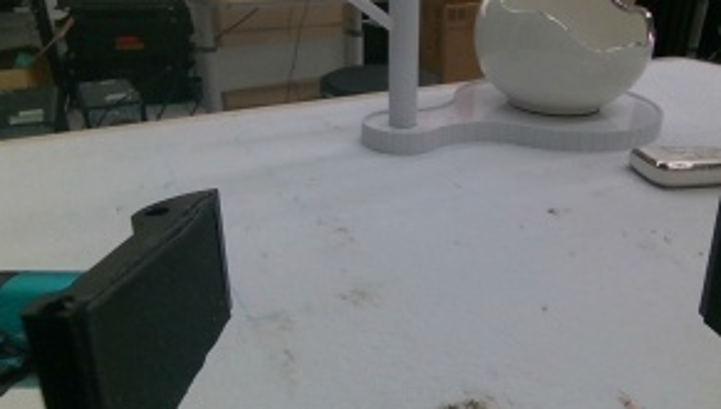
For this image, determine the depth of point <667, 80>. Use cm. It's 56.2 cm away.
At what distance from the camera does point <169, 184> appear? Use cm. It's roughly 32.7 cm from the lens.
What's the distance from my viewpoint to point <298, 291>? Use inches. Depth: 9.0 in.
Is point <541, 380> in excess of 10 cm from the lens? yes
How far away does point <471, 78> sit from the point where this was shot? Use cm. Roughly 232.9 cm from the viewpoint.
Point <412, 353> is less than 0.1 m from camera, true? no
